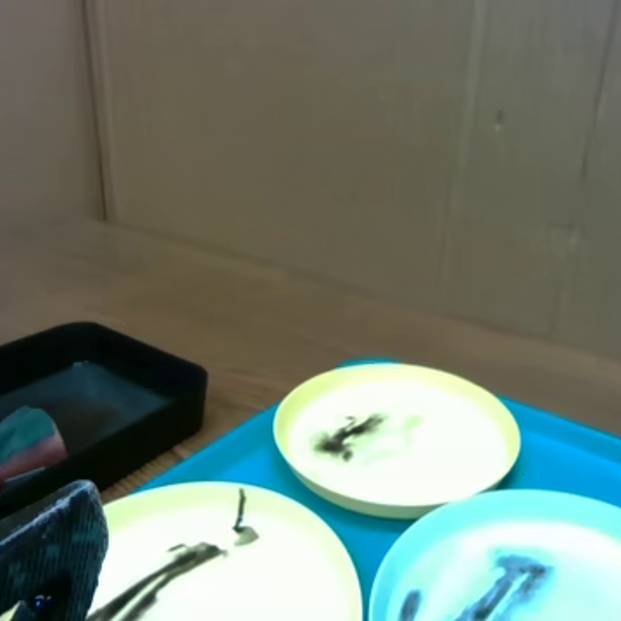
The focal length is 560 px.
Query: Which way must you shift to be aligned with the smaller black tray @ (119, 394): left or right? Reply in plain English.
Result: To grasp the smaller black tray @ (119, 394), the jaws have to slide left.
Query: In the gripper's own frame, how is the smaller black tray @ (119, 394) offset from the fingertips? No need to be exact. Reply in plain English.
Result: In the end effector's own frame, reaching the smaller black tray @ (119, 394) takes a move of 0.22 m left, 0.20 m down and 0.34 m forward.
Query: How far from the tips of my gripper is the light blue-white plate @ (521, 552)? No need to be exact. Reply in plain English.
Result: The light blue-white plate @ (521, 552) lies roughly 0.27 m from the fingertips.
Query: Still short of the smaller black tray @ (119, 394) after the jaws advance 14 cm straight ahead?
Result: yep
